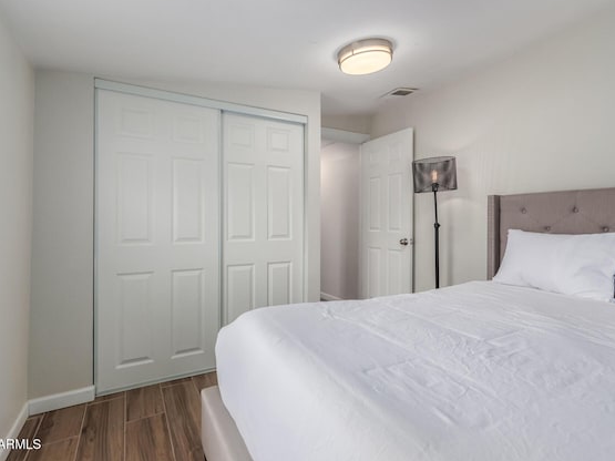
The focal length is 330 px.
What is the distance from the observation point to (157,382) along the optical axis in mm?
2430

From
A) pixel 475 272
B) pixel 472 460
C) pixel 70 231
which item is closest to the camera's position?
pixel 472 460

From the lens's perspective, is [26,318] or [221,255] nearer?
[26,318]

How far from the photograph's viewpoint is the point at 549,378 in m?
0.81

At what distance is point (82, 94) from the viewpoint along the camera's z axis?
86.2 inches

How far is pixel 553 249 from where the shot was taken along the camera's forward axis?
5.93ft

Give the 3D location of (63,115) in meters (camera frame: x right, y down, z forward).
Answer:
(-1.55, -0.73, 2.14)

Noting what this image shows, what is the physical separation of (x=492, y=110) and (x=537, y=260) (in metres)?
1.29

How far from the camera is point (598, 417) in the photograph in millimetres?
642

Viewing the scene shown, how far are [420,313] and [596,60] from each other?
191 centimetres

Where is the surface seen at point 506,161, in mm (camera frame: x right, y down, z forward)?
(1489, -516, 2415)

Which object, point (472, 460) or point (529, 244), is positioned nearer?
point (472, 460)

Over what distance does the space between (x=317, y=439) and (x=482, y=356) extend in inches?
22.0

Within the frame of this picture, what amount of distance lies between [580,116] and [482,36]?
0.79 metres

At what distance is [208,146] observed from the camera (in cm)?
258

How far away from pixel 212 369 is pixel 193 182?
1465mm

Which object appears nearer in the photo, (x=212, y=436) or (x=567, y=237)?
(x=212, y=436)

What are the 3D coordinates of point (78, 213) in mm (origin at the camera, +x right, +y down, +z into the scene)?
(-1481, -112, 2183)

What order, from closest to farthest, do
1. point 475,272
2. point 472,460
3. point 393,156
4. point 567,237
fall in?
point 472,460 < point 567,237 < point 475,272 < point 393,156

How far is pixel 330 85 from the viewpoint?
2749mm

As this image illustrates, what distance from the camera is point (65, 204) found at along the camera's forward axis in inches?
84.6

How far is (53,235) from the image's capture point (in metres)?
2.12

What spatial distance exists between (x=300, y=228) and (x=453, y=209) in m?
1.34
